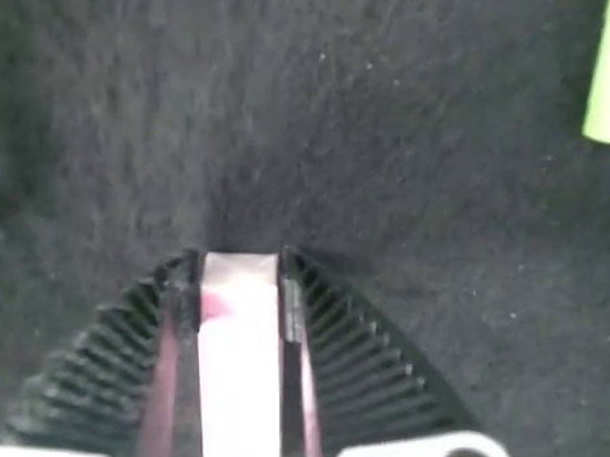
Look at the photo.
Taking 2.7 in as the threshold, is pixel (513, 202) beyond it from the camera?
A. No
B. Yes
B. Yes
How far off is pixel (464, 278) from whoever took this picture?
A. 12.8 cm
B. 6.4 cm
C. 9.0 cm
A. 12.8 cm
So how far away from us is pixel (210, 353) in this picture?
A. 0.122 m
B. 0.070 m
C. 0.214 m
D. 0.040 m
A. 0.122 m
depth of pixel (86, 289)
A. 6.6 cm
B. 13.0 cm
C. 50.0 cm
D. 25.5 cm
B. 13.0 cm
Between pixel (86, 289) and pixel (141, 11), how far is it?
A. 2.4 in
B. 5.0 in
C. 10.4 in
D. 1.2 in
A. 2.4 in
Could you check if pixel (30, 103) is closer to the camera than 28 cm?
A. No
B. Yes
B. Yes
